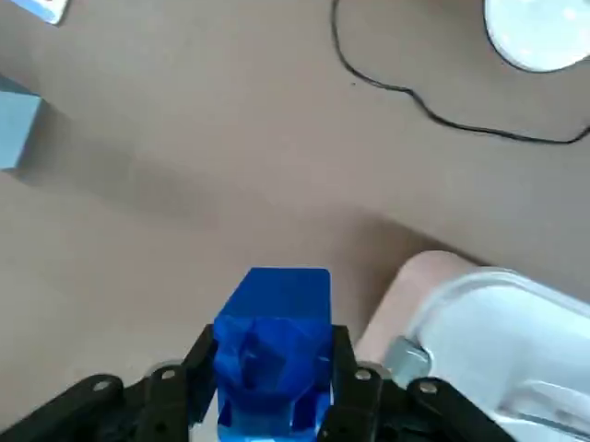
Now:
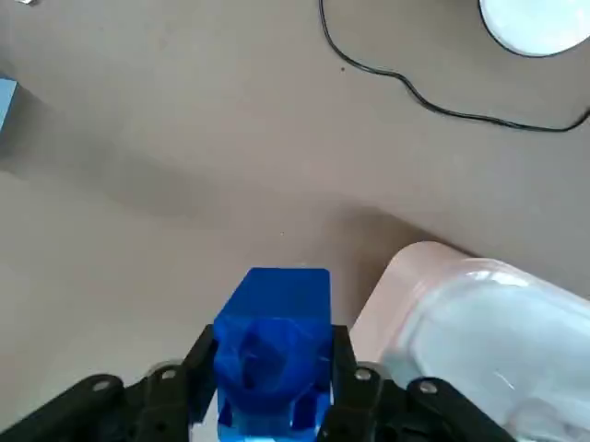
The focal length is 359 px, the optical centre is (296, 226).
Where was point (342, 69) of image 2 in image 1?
[352, 84]
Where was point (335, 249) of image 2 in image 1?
[344, 257]
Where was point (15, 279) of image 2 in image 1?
[33, 285]
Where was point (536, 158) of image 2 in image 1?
[540, 170]
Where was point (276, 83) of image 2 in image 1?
[289, 97]
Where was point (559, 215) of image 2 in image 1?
[563, 224]
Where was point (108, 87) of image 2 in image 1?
[128, 100]
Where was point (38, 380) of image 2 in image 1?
[53, 385]
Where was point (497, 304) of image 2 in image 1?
[505, 311]
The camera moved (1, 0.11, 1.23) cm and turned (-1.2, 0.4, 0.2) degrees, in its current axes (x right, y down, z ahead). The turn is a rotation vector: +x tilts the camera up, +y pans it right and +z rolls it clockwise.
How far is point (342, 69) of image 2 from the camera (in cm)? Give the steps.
Same point in image 1: (352, 84)
Lens distortion: small
Without the rotation = (352, 84) rotated by (1.2, -0.4, -0.2) degrees = (349, 75)
Shift in x = 349 - 342 = 7 px, too small to triangulate
Depth by eye ~ 37.7 cm
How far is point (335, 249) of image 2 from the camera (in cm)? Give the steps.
Same point in image 1: (344, 257)
Lens distortion: small
Without the rotation = (344, 257) rotated by (1.2, -0.4, -0.2) degrees = (341, 249)
Shift in x = 341 - 335 = 6 px, too small to triangulate
Depth by eye ~ 42.9 cm
